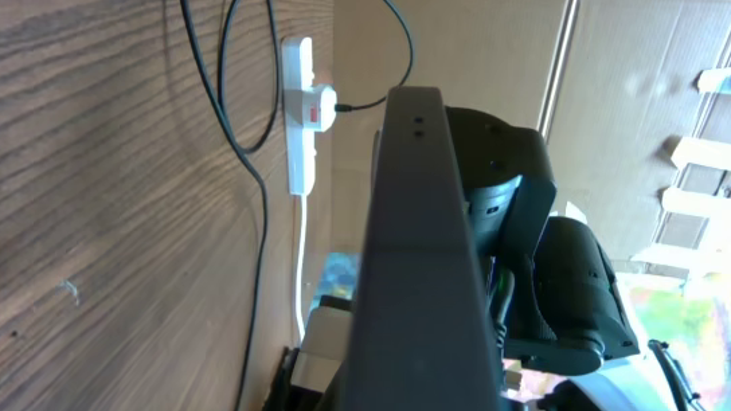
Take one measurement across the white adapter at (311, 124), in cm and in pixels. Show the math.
Actual span ~ 19.4 cm
Edge pixels: (306, 38), (315, 180)
Span in the image = sqrt((315 - 306)**2 + (180 - 38)**2) = 142 px
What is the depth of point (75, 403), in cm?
21.5
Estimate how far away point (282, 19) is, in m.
0.51
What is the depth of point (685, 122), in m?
0.88
